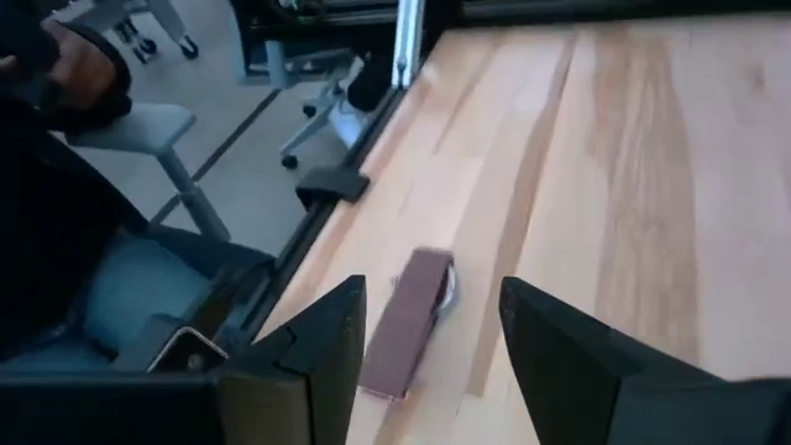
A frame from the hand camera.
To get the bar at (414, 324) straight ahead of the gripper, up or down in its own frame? Down
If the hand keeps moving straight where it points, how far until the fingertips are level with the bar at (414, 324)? 8.0 centimeters
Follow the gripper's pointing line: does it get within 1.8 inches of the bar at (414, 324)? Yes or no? No
